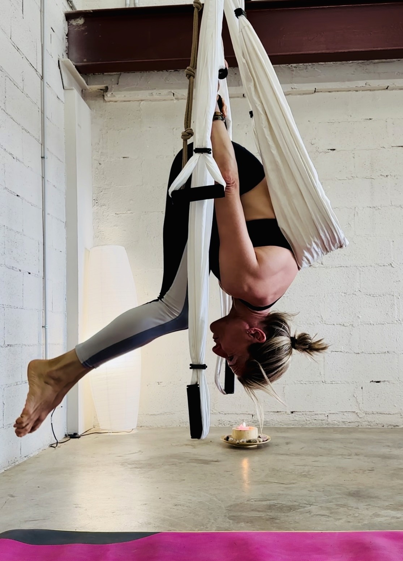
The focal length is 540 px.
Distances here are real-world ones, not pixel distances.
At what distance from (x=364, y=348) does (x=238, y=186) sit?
234 centimetres

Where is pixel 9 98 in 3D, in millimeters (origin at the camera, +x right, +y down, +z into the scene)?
(-921, -874, 2598)

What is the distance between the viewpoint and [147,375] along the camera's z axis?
3.61m

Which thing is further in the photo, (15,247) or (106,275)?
(106,275)

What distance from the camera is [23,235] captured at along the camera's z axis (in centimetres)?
271

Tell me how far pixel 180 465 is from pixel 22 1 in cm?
248

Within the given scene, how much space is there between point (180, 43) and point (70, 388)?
2.46 m

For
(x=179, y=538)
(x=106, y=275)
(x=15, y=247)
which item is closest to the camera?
(x=179, y=538)

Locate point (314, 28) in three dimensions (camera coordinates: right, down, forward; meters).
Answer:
(0.71, -1.58, 3.38)

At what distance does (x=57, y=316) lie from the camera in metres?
3.15

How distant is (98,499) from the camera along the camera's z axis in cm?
197

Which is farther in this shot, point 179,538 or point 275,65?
point 275,65

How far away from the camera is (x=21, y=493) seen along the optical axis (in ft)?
6.72

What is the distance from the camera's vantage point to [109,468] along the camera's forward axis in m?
2.44

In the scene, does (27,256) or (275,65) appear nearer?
(27,256)

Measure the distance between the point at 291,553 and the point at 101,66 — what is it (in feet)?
10.2

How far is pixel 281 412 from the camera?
11.6 ft

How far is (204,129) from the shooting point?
1.42 m

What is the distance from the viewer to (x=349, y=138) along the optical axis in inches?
145

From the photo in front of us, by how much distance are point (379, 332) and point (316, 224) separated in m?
2.20

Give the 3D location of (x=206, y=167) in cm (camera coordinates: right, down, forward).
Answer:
(1, -29, 139)

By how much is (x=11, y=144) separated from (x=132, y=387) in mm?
1546

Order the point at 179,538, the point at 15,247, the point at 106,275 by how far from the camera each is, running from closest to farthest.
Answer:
the point at 179,538, the point at 15,247, the point at 106,275
